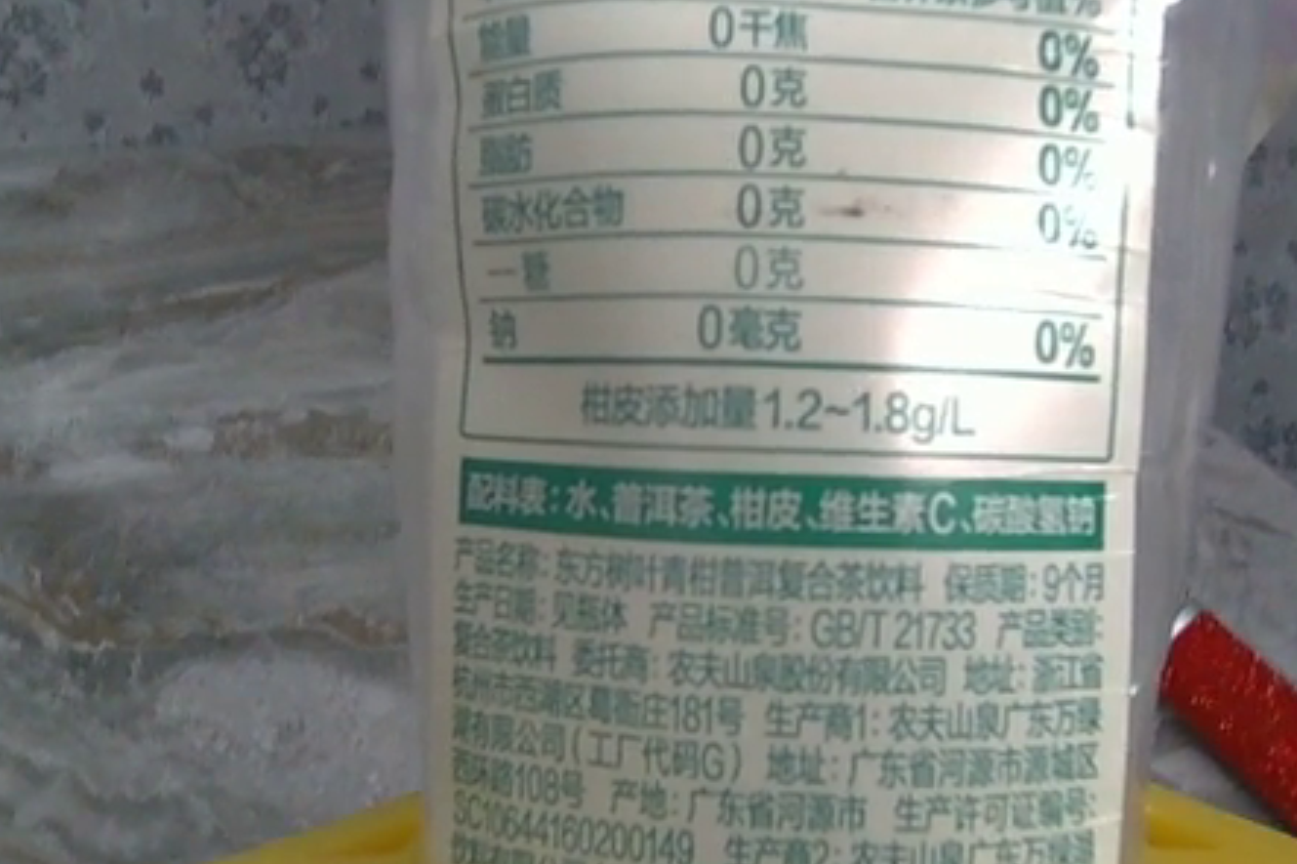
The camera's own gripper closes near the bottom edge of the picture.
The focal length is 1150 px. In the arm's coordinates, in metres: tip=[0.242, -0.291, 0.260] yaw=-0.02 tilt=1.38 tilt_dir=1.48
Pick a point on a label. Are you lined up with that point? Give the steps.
Label: at (789, 446)
Going straight down, the gripper lands at: (759, 850)
Error right in the image ≈ -0.013 m, ignoring height (the point only appears right of the landing spot because of the viewpoint)
Error up in the image ≈ -0.005 m, ignoring height (the point only appears above the landing spot because of the viewpoint)
Image right, in the arm's axes = (cos(yaw), sin(yaw)) = (cos(-0.02), sin(-0.02)) = (1.000, -0.020)
Image up, in the arm's axes = (-sin(yaw), cos(yaw)) = (0.020, 1.000)
Move = error right × image right + error up × image up = -0.013 × (1.000, -0.020) + (-0.005) × (0.020, 1.000) = (-0.013, -0.005) m
Target = tip + move = (0.242, -0.291) + (-0.013, -0.005) = (0.229, -0.296) m
Distance to move = √((-0.013)² + (-0.005)²) = 0.014 m
Lined up (within 0.02 m)? 0.014 < 0.02, so yes
